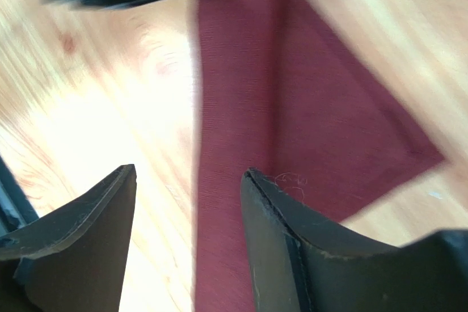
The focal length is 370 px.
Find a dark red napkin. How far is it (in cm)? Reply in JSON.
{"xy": [304, 120], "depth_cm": 21.4}
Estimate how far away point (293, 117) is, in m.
0.216
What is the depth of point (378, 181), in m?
0.205
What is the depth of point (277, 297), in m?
0.086
